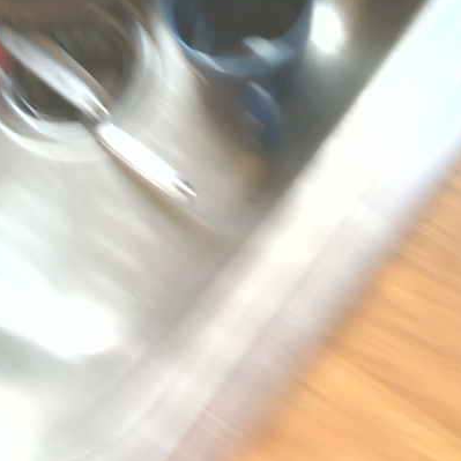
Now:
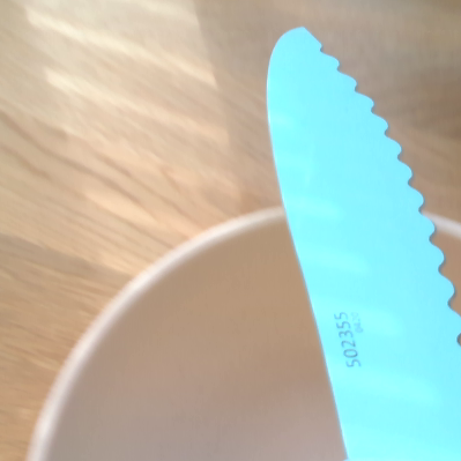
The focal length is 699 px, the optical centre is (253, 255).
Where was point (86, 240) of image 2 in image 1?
out of view
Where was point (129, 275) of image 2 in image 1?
out of view
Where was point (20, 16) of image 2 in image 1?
out of view
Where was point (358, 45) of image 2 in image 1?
out of view
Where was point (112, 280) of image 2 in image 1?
out of view
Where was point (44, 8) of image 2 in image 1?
out of view
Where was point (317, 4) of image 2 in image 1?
out of view
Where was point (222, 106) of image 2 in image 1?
out of view
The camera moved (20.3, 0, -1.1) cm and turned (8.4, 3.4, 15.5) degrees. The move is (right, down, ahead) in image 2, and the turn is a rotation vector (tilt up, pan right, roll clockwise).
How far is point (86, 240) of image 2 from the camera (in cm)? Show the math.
Match in image 1: out of view, so can't triangulate
Depth by eye ≈ 29.4 cm
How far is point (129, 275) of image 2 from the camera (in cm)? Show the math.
Match in image 1: out of view, so can't triangulate
Depth by eye ≈ 29.3 cm
